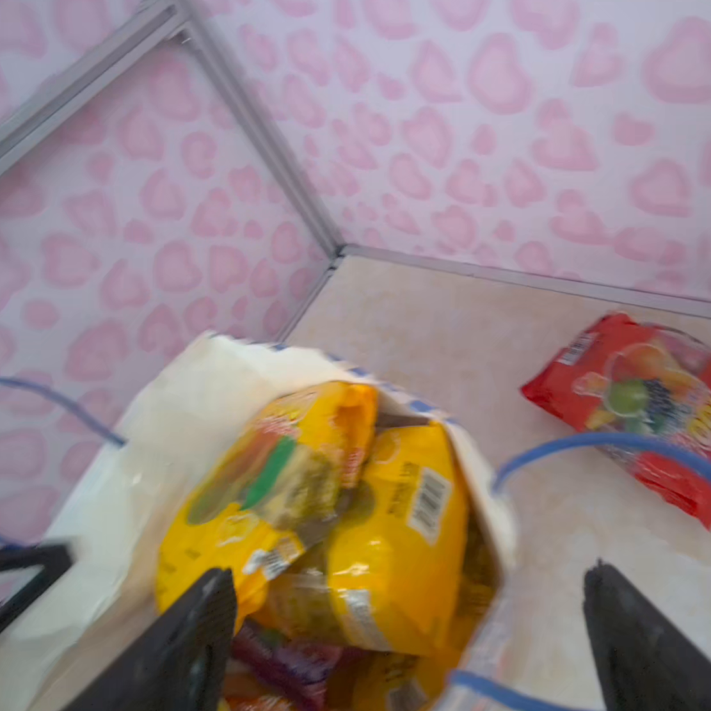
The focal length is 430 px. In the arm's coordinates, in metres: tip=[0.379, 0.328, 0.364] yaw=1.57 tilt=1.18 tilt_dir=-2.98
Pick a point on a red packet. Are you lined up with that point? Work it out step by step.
Red packet: pixel (653, 413)
Going straight down, the gripper lands at: (559, 683)
Gap right in the image ≈ 0.126 m
Gap up in the image ≈ 0.173 m
Image right, in the arm's axes = (cos(yaw), sin(yaw)) = (cos(1.57), sin(1.57)) = (0.001, 1.000)
Image up, in the arm's axes = (-sin(yaw), cos(yaw)) = (-1.000, 0.001)
Move = gap right × image right + gap up × image up = 0.126 × (0.001, 1.000) + 0.173 × (-1.000, 0.001) = (-0.173, 0.126) m
Goal = tip + move = (0.379, 0.328) + (-0.173, 0.126) = (0.206, 0.454) m
Length of the move = √((-0.173)² + 0.126²) = 0.214 m
Lined up (within 0.02 m)? 0.214 ≥ 0.02, so no
